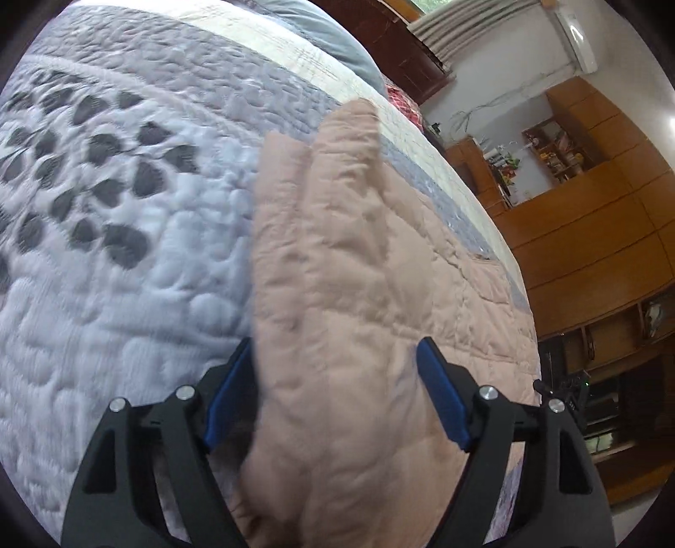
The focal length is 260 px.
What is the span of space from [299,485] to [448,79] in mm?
2840

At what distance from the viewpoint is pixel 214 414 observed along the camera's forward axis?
63 mm

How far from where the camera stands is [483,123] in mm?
2195

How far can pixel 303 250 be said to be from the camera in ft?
0.309

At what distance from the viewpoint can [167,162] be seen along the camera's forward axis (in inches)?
4.09

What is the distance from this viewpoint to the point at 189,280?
0.099 m

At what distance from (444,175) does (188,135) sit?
450 millimetres

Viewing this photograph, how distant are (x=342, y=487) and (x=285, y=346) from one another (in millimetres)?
56

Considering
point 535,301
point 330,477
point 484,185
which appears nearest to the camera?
point 330,477

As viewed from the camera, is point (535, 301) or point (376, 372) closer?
point (376, 372)

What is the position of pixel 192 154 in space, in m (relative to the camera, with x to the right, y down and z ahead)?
(-0.082, -0.069, 0.115)

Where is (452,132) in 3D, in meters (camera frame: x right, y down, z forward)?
(1.274, -1.627, 2.372)

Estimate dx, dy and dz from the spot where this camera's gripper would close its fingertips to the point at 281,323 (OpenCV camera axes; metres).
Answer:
(-0.020, -0.019, -0.044)

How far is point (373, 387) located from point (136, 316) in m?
0.095

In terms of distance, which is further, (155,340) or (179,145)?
(179,145)

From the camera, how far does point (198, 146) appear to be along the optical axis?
0.389 feet

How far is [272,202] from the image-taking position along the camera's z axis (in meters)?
0.105

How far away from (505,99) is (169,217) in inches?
126.61

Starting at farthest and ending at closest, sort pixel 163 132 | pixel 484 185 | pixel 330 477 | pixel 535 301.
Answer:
pixel 484 185 → pixel 535 301 → pixel 163 132 → pixel 330 477

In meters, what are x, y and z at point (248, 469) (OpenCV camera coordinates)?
(-0.034, 0.073, 0.073)

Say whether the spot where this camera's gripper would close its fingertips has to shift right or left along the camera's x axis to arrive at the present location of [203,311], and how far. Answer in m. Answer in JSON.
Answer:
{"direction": "left", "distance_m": 0.058}

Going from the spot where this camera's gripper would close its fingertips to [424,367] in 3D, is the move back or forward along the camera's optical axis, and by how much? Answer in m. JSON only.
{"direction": "back", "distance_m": 0.021}

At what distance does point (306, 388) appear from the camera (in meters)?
0.078

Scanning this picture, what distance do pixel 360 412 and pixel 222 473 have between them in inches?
2.64

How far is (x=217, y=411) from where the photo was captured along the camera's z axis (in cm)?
6.5

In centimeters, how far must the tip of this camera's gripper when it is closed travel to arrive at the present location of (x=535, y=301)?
194.5

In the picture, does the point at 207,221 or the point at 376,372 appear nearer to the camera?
the point at 376,372
